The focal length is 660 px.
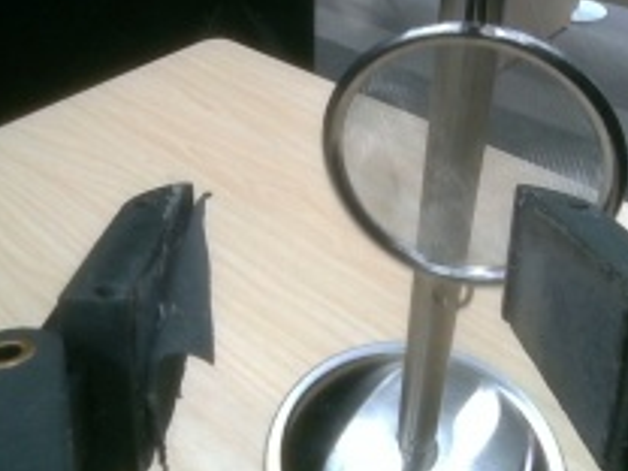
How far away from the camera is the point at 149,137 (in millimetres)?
560

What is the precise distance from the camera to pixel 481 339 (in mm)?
399

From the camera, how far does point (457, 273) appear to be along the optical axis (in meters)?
0.172

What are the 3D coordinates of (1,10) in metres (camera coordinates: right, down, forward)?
(-0.485, -0.349, 0.973)

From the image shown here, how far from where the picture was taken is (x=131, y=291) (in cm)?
7.0

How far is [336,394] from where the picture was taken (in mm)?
364

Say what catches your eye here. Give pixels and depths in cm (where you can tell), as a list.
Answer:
- pole (433,285)
- strainer (472,149): 16.1 cm

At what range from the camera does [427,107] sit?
0.158 metres

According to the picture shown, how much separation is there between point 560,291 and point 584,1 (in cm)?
258.2

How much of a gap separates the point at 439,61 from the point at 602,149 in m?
0.042

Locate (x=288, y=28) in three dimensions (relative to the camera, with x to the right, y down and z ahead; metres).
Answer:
(-0.060, -0.484, 1.500)

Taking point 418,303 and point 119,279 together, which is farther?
point 418,303

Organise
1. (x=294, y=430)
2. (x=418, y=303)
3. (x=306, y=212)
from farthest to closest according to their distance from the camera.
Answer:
(x=306, y=212) → (x=294, y=430) → (x=418, y=303)

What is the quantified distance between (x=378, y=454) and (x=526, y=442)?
0.075m

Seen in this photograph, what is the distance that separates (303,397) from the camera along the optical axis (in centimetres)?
36.3

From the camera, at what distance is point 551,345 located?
9.1 centimetres

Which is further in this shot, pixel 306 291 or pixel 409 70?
pixel 306 291

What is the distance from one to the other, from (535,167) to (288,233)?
314 millimetres
